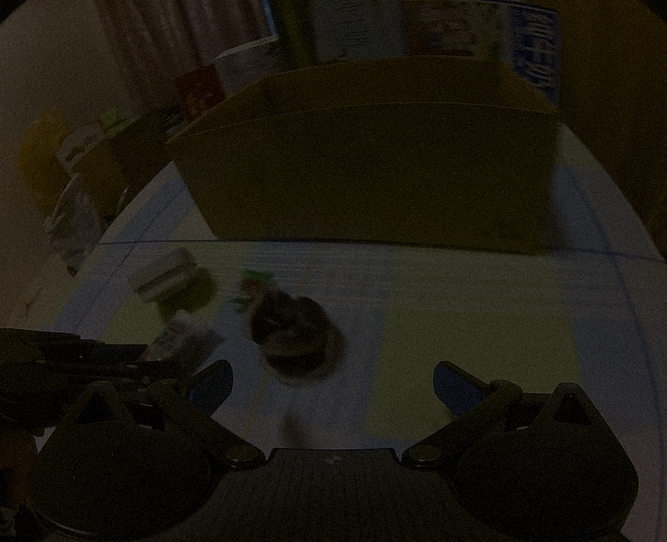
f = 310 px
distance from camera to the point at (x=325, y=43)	0.401 metres.
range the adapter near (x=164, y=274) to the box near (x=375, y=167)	0.201 metres.
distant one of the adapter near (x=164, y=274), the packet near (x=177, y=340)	The adapter.
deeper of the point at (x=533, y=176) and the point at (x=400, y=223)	The point at (x=400, y=223).
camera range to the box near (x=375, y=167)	0.221 metres.
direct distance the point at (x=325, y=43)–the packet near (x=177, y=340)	0.495 metres.
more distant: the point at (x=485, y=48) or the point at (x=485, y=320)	The point at (x=485, y=48).
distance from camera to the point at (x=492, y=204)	0.214 metres.
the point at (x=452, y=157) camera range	0.195 metres.
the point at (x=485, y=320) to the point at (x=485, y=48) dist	0.479 metres.
